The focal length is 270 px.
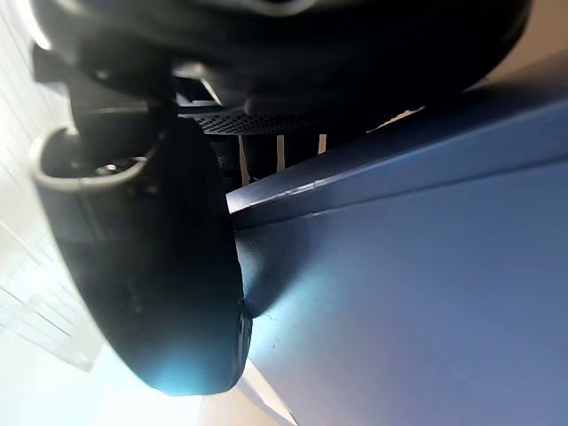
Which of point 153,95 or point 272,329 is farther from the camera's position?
point 272,329

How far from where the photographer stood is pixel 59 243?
0.156 ft

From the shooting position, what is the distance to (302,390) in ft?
0.437

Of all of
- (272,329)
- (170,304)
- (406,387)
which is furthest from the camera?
(272,329)

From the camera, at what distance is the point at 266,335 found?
12.0 cm

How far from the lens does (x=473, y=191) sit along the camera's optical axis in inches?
1.54

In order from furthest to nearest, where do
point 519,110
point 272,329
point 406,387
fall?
point 272,329, point 406,387, point 519,110

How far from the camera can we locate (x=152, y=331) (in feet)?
0.202

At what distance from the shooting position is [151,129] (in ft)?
0.160

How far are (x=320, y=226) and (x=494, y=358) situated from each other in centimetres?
4.4

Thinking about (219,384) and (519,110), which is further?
(219,384)

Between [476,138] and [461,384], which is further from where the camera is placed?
[461,384]

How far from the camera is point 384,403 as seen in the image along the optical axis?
0.096 metres

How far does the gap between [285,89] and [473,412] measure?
0.305 ft

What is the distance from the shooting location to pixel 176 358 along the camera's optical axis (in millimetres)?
67

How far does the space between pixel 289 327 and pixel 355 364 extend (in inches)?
1.04

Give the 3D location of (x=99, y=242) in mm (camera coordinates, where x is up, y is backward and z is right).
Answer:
(-5, -48, -33)

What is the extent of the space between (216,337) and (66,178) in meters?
0.049

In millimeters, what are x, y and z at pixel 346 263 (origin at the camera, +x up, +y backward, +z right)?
(-11, -61, 13)

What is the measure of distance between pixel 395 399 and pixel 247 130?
10.1 centimetres

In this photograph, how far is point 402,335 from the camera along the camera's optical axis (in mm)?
63

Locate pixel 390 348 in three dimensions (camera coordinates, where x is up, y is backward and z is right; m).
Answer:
(-0.036, -0.073, 0.028)

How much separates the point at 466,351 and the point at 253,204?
0.058m
